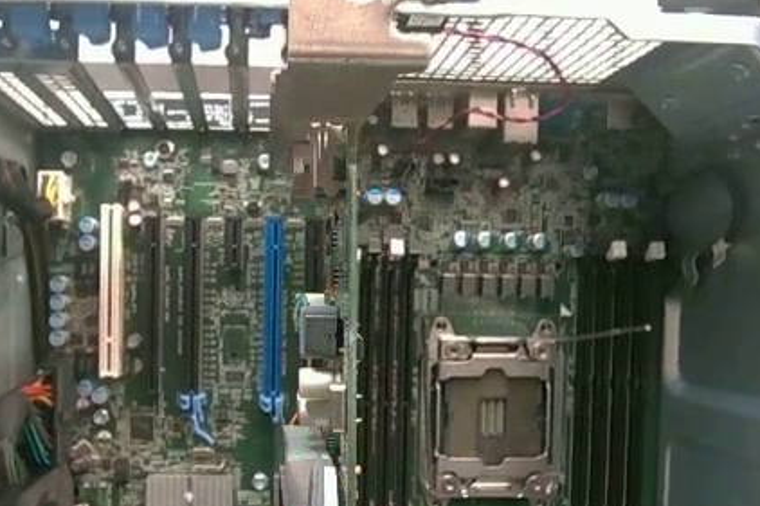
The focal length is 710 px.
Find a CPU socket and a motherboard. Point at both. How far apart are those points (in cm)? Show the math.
CPU socket: at (487, 397), depth ≈ 37.0 cm
Motherboard: at (431, 289), depth ≈ 36.9 cm
Difference in the image plane ≈ 6.4 cm
Depth difference = 37.0 − 36.9 = 0.1 cm
Total distance = √(difference in the image plane² + depth difference²) = √(6.4² + 0.1²) = 6.4 cm
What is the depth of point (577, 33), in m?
0.265
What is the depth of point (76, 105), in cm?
31.4
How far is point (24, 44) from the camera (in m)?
0.251
